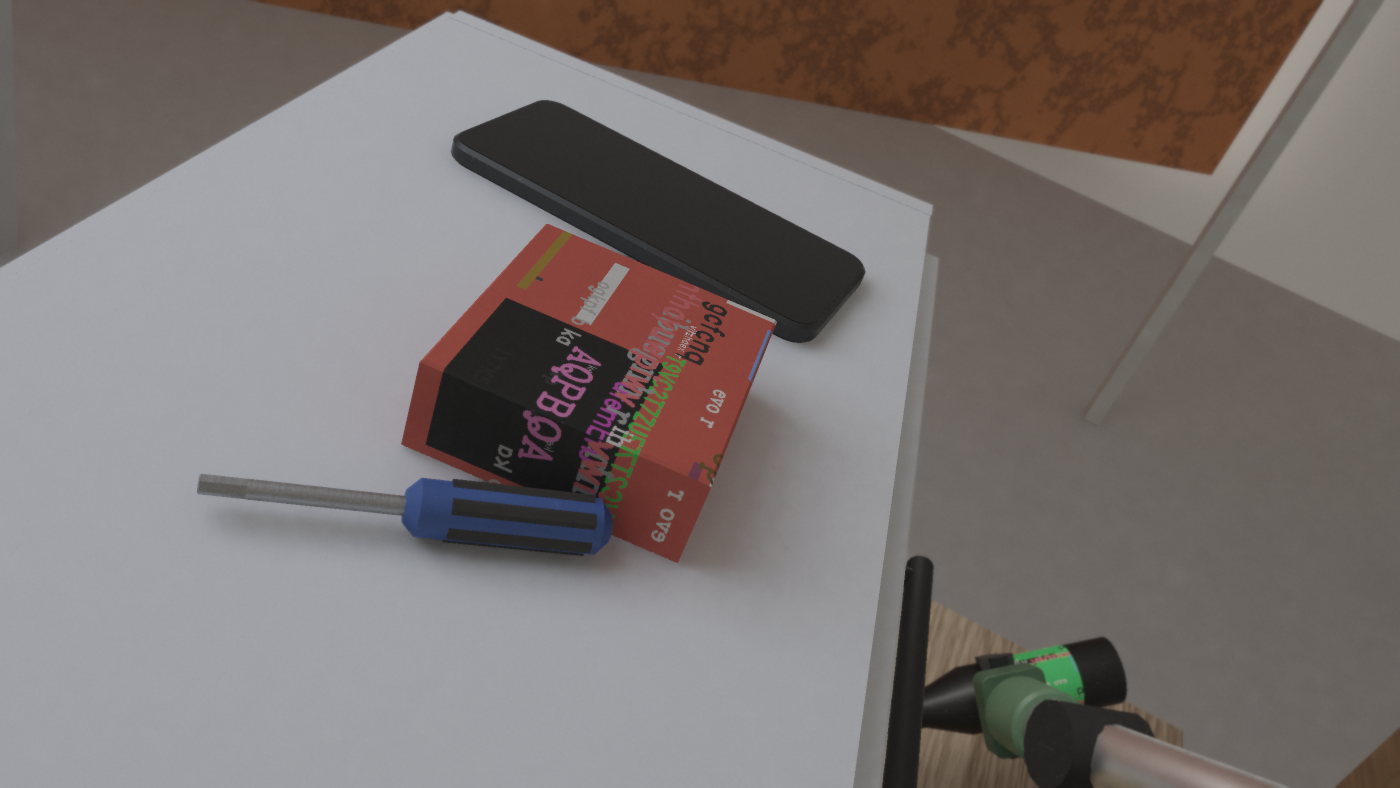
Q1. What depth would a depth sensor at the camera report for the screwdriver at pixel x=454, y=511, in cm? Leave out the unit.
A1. 26.0

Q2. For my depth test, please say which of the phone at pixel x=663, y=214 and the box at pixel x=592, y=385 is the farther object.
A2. phone

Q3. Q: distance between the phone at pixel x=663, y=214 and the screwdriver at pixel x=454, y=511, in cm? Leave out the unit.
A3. 19.1

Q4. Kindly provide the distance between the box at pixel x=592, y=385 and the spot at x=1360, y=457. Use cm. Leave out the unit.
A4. 385.6

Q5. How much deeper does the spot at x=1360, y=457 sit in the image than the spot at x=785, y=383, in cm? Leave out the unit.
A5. 315.7

